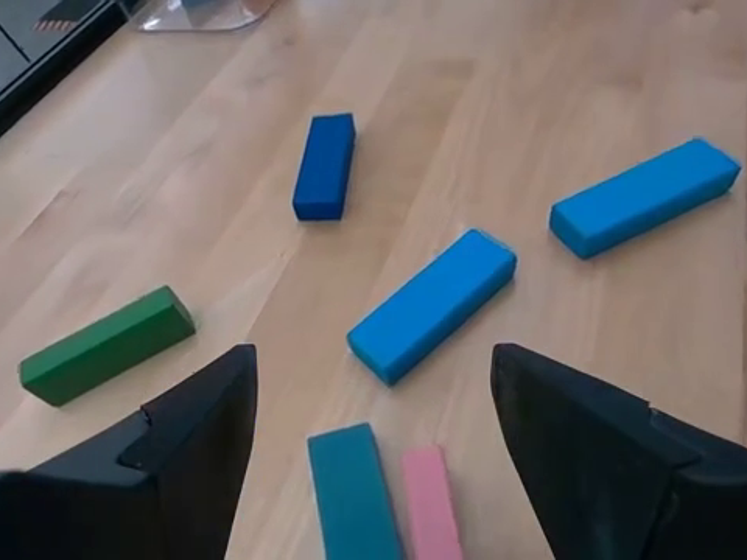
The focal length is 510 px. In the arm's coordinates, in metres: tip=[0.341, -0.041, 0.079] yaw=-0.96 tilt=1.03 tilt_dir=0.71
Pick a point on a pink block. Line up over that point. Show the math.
Pink block: pixel (430, 501)
Where the gripper would land: (391, 483)
Gap right in the picture ≈ 0.011 m
Gap up in the picture ≈ -0.010 m
Picture right, in the arm's axes = (cos(yaw), sin(yaw)) = (cos(-0.96), sin(-0.96)) = (0.574, -0.819)
Picture up, in the arm's axes = (-sin(yaw), cos(yaw)) = (0.819, 0.574)
Move = gap right × picture right + gap up × picture up = 0.011 × (0.574, -0.819) + (-0.010) × (0.819, 0.574) = (-0.002, -0.015) m
New position = tip + move = (0.341, -0.041) + (-0.002, -0.015) = (0.339, -0.056) m
Length of the move = √((-0.002)² + (-0.015)²) = 0.015 m
Lined up to begin with (within 0.02 m)? 0.015 < 0.02, so yes
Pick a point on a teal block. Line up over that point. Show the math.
Teal block: pixel (352, 489)
Where the gripper would land: (391, 483)
Gap right in the picture ≈ -0.013 m
Gap up in the picture ≈ -0.002 m
Picture right, in the arm's axes = (cos(yaw), sin(yaw)) = (cos(-0.96), sin(-0.96)) = (0.574, -0.819)
Picture up, in the arm's axes = (-sin(yaw), cos(yaw)) = (0.819, 0.574)
Move = gap right × picture right + gap up × picture up = -0.013 × (0.574, -0.819) + (-0.002) × (0.819, 0.574) = (-0.009, 0.009) m
New position = tip + move = (0.341, -0.041) + (-0.009, 0.009) = (0.332, -0.032) m
Length of the move = √((-0.009)² + 0.009²) = 0.013 m
Lined up to begin with (within 0.02 m)? 0.013 < 0.02, so yes
